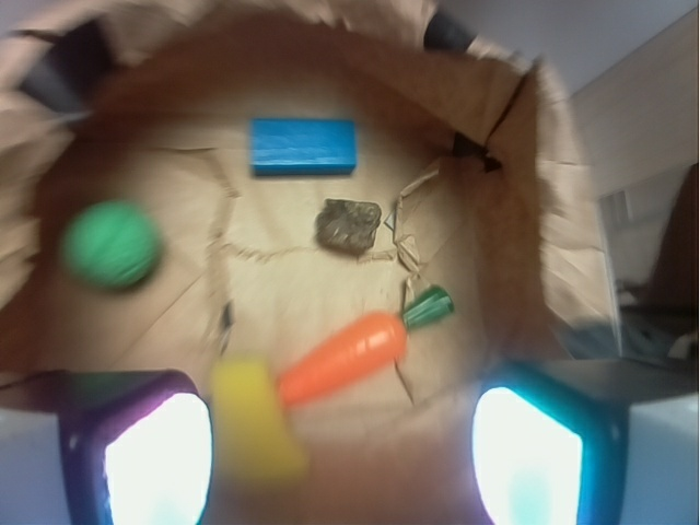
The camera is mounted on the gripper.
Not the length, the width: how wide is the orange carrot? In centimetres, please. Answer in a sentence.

The true width of the orange carrot is 2.8 cm.

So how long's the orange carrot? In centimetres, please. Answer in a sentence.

The real-world length of the orange carrot comes to approximately 7.8 cm.

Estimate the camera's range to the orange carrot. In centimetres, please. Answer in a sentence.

The image puts the orange carrot at a depth of 19.2 cm.

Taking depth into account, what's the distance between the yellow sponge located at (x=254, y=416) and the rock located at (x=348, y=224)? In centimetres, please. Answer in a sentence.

The distance from the yellow sponge to the rock is 11.1 cm.

